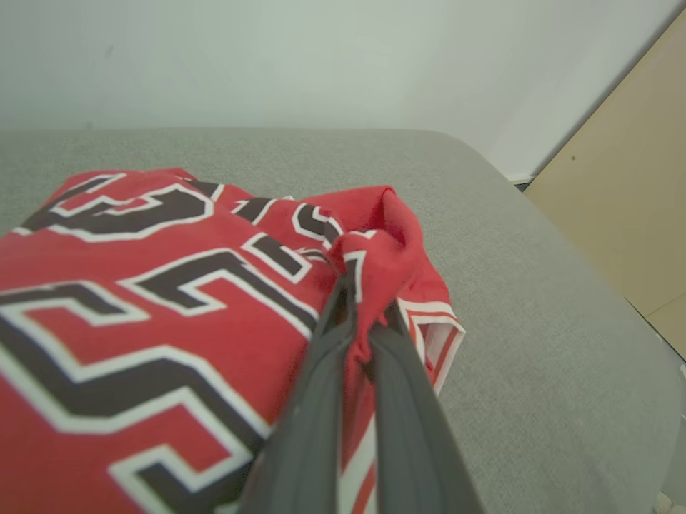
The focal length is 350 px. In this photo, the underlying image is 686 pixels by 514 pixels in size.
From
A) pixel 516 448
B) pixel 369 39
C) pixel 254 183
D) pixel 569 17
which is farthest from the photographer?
pixel 569 17

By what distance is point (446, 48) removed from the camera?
24.08 inches

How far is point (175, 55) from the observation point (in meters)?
0.409

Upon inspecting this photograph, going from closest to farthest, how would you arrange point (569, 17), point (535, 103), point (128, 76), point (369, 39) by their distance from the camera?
point (128, 76) < point (369, 39) < point (569, 17) < point (535, 103)

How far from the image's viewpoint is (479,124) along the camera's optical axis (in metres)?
0.834

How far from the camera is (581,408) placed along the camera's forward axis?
0.861 feet

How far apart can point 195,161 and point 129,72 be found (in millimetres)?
199

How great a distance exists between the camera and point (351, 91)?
577 mm

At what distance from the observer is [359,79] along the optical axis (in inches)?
22.34

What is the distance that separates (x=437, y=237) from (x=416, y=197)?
0.066m

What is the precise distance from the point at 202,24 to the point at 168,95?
0.304ft

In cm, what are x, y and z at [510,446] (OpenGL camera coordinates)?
(11.9, -13.5, -23.2)

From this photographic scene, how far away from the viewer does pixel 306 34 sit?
0.470 metres

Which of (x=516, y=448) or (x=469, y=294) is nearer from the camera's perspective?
(x=516, y=448)

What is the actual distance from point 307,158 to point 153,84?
0.710ft

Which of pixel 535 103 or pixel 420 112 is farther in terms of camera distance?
pixel 535 103

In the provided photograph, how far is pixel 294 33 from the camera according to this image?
46.1cm

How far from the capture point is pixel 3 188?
21.0 cm

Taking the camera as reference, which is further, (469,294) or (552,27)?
(552,27)

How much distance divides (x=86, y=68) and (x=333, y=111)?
0.338m

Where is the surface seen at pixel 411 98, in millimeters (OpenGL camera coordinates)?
(130, 298, -659)

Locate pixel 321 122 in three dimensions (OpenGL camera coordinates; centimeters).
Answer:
(-3.5, 22.7, -59.4)

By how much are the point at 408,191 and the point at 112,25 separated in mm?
351
